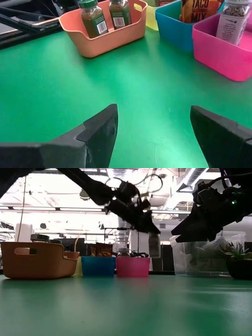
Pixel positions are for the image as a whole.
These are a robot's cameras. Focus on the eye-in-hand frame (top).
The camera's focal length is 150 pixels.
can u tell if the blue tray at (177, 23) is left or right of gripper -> Confirmed: right.
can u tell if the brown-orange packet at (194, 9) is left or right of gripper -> Confirmed: right.
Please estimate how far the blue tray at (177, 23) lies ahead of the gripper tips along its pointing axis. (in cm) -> Still 24.5 cm.
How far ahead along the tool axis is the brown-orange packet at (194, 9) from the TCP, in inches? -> The brown-orange packet at (194, 9) is 11.2 in ahead.
